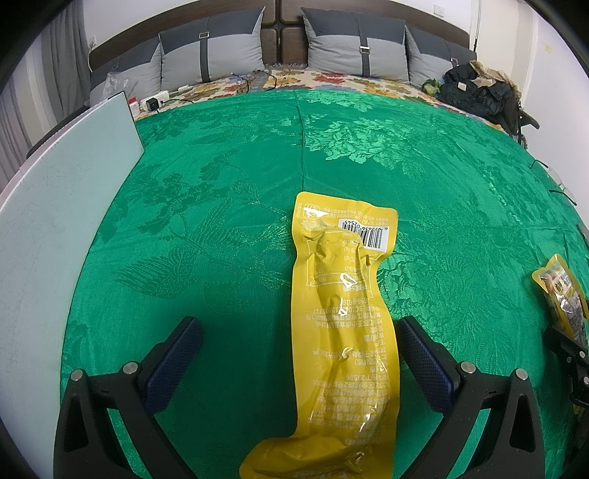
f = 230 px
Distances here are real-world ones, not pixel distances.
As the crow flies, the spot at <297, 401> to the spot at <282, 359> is 27 millimetres.
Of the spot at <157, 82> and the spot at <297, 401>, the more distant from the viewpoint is the spot at <157, 82>.
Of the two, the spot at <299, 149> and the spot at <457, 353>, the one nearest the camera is the spot at <457, 353>.
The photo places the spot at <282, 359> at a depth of 102 millimetres.
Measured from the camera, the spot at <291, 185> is 176 millimetres away.
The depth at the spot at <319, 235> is 120 millimetres.
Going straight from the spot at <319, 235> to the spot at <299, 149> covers 132 millimetres.
